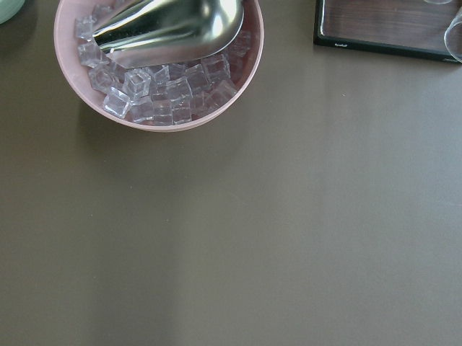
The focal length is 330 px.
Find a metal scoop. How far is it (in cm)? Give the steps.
Pixel: (153, 32)
Edge pixels: (93, 34), (236, 34)
Apparent size = 236 - 93 = 143 px
Real size ≈ 14.3 cm
Depth = focal length * real size / apparent size = 330 * 14.3 / 143 = 33.0 cm
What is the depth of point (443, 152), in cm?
42.2
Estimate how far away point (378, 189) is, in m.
0.410
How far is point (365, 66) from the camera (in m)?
0.433
